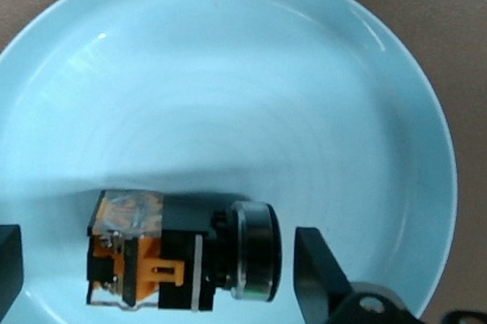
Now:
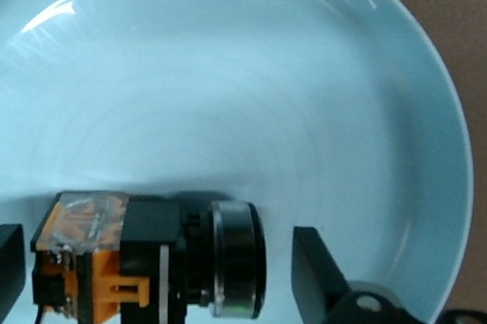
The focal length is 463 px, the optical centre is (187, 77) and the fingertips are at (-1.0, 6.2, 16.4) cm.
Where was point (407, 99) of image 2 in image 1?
[401, 116]
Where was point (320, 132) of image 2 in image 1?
[327, 142]
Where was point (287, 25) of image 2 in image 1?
[300, 51]
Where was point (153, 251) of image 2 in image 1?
[189, 238]
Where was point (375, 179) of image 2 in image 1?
[373, 183]
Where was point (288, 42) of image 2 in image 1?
[301, 65]
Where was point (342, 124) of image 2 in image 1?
[345, 135]
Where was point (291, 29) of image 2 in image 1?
[303, 54]
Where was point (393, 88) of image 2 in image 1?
[389, 106]
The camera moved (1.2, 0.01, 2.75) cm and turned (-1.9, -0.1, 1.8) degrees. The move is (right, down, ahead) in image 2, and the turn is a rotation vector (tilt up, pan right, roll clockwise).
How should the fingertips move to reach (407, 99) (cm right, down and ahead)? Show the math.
In image 1: (401, 116)
Lens distortion: small
With the camera's turn undone = (401, 116) rotated by (1.9, 0.1, -1.8) degrees = (402, 94)
Disparity in x = 402 − 407 = -5 px, too small to triangulate
Estimated depth ≈ 14.7 cm
Right of the camera = (x − centre x) × depth ÷ focal length = (407 − 187) × 14.7 ÷ 463 = 7.0 cm
Down from the camera = (y − centre y) × depth ÷ focal length = (99 − 77) × 14.7 ÷ 463 = 0.7 cm
From the fingertips = (right, down, depth) − fingertips = (7.0, 0.7, 14.7) − (-1.0, 6.2, 16.4) = (8.0, -5.5, -1.7) cm
Between the fingers? no
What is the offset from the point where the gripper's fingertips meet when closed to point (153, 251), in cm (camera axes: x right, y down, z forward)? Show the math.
In image 1: (189, 238)
Lens distortion: small
With the camera's turn undone = (189, 238) rotated by (1.9, 0.1, -1.8) degrees = (195, 221)
Disparity in x = 195 − 153 = 42 px
Pixels from centre = 195 − 187 = 8 px
Depth = (focal length × move right − pixels from centre × move ahead) ÷ disparity = (463 × 1.2 − 8 × 2.75) ÷ 42 = (555.6 − 22) ÷ 42 = 533.6 ÷ 42 = 12.7 cm
Right of the camera = (x − centre x) × depth ÷ focal length = (153 − 187) × 12.7 ÷ 463 = -0.9 cm
Down from the camera = (y − centre y) × depth ÷ focal length = (251 − 77) × 12.7 ÷ 463 = 4.8 cm
From the fingertips = (right, down, depth) − fingertips = (-0.9, 4.8, 12.7) − (-1.0, 6.2, 16.4) = (0.1, -1.4, -3.7) cm
Between the fingers? maybe
